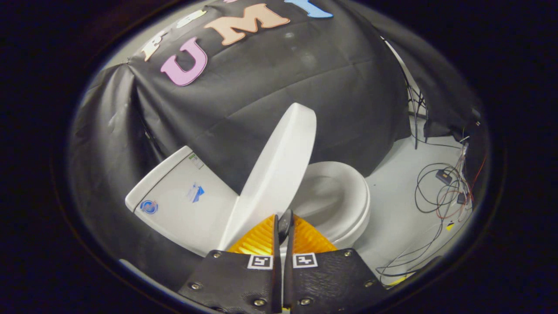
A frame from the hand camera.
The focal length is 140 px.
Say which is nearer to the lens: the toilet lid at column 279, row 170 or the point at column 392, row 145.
The toilet lid at column 279, row 170

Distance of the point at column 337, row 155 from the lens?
About 70.2 centimeters

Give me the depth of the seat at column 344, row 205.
About 28.9 centimeters

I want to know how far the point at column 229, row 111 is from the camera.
About 62.4 centimeters

